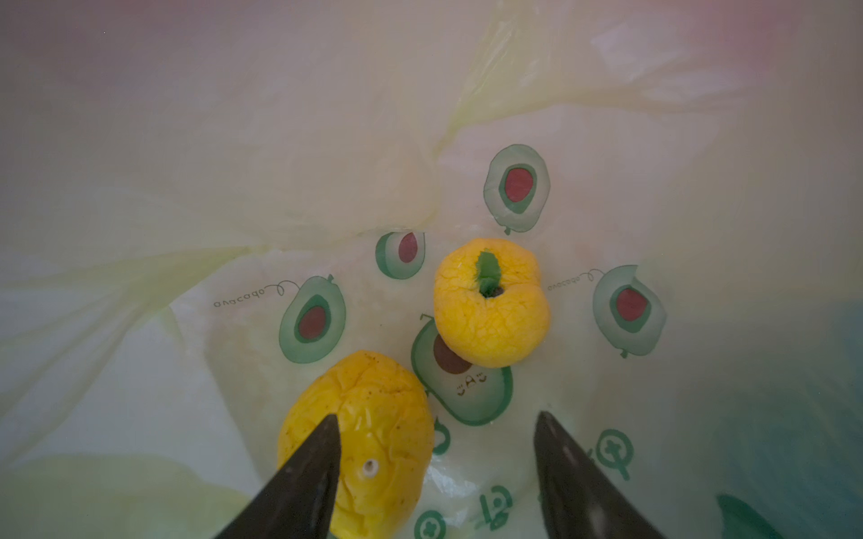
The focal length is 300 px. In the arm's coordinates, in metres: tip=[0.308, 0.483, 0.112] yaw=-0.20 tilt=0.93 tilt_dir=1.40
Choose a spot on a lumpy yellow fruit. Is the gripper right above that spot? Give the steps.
Lumpy yellow fruit: at (374, 434)
Going straight down, the gripper lands at: (439, 423)
Error right in the image ≈ -0.024 m
Error up in the image ≈ -0.003 m
Image right, in the arm's axes = (cos(yaw), sin(yaw)) = (cos(-0.20), sin(-0.20)) = (0.980, -0.199)
Image up, in the arm's axes = (-sin(yaw), cos(yaw)) = (0.199, 0.980)
Move = error right · image right + error up · image up = -0.024 · (0.980, -0.199) + (-0.003) · (0.199, 0.980) = (-0.024, 0.002) m
Target = tip + move = (0.308, 0.483) + (-0.024, 0.002) = (0.284, 0.485) m
Distance to move = √((-0.024)² + 0.002²) = 0.024 m
Lined up (within 0.02 m)? 0.024 ≥ 0.02, so no
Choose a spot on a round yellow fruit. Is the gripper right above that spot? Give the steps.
Round yellow fruit: at (491, 304)
Going straight down, the gripper lands at: (439, 423)
Error right in the image ≈ 0.028 m
Error up in the image ≈ 0.049 m
Image right, in the arm's axes = (cos(yaw), sin(yaw)) = (cos(-0.20), sin(-0.20)) = (0.980, -0.199)
Image up, in the arm's axes = (-sin(yaw), cos(yaw)) = (0.199, 0.980)
Move = error right · image right + error up · image up = 0.028 · (0.980, -0.199) + 0.049 · (0.199, 0.980) = (0.037, 0.042) m
Target = tip + move = (0.308, 0.483) + (0.037, 0.042) = (0.345, 0.525) m
Distance to move = √(0.037² + 0.042²) = 0.056 m
Lined up (within 0.02 m)? 0.056 ≥ 0.02, so no
